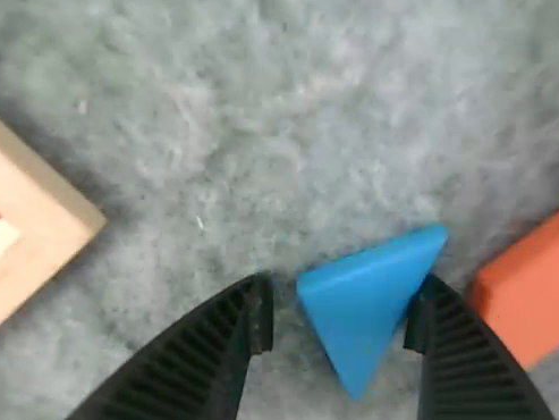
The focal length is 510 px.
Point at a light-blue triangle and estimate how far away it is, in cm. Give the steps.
Position in the image: (355, 299)
Edge pixels: (317, 268), (403, 315)
Size in pixels = √((403 − 317)² + (315 − 268)²) = 98 px
Physical size ≈ 2.2 cm
Depth = focal length × physical size ÷ size in pixels = 510 × 2.2 ÷ 98 = 11.4 cm
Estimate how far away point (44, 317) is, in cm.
11.4
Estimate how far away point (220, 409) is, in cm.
9.3
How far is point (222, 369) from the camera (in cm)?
9.3
